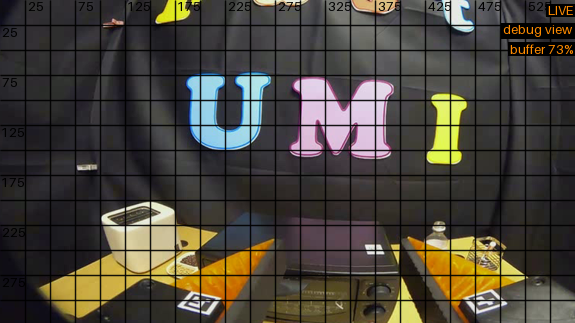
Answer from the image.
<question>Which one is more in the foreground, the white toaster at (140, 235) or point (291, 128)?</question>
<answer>the white toaster at (140, 235)</answer>
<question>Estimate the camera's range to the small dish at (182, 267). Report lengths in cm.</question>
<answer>57.0 centimeters</answer>
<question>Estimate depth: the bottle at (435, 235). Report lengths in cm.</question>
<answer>49.1 centimeters</answer>
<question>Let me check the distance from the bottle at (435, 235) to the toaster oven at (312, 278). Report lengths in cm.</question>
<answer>33.9 centimeters</answer>
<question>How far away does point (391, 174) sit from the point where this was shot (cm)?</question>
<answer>85.9 centimeters</answer>
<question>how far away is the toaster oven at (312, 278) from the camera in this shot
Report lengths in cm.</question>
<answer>34.0 centimeters</answer>
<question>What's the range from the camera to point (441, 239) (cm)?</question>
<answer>48.0 centimeters</answer>
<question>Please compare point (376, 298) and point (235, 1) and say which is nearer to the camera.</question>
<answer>point (376, 298)</answer>
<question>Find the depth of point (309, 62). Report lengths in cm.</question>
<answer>83.7 centimeters</answer>
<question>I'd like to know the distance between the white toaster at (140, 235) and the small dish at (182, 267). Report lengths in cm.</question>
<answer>14.5 centimeters</answer>
